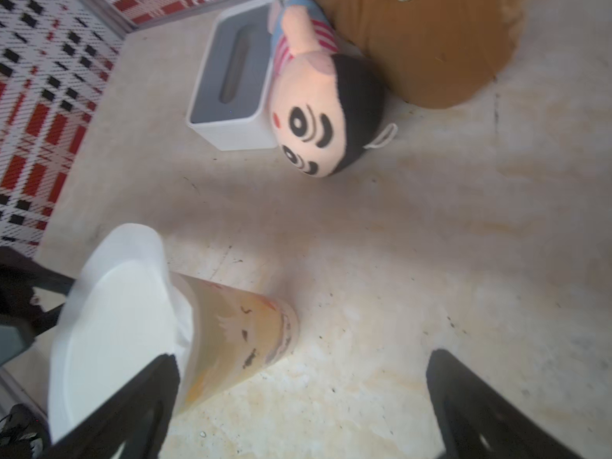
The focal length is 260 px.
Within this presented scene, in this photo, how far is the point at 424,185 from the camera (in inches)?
10.54

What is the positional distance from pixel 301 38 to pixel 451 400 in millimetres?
277

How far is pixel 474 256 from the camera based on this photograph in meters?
0.237

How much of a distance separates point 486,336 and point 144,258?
0.259 metres

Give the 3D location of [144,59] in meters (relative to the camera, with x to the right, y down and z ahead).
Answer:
(-0.355, -0.348, 0.559)

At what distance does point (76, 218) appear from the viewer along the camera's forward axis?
0.509m

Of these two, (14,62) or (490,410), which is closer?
(490,410)

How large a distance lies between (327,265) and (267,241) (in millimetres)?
83

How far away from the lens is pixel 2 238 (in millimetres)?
521

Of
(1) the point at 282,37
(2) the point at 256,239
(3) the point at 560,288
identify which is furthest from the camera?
(2) the point at 256,239

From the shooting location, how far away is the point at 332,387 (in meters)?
0.255

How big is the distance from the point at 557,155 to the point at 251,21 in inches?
14.86

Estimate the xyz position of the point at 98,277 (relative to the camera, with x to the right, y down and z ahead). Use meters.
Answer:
(-0.130, 0.028, 0.160)

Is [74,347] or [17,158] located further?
[17,158]

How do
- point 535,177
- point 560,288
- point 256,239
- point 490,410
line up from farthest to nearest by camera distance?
1. point 256,239
2. point 535,177
3. point 560,288
4. point 490,410

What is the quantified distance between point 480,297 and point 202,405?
1.014 feet

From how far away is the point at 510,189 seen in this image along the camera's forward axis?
9.41 inches

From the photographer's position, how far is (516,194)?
236 mm

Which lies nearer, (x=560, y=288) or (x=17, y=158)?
(x=560, y=288)

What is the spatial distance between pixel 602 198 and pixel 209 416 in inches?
16.46

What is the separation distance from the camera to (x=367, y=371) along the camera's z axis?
0.810ft

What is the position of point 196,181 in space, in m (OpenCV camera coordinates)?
(-0.170, -0.070, 0.399)

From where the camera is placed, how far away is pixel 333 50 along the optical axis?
26.6cm
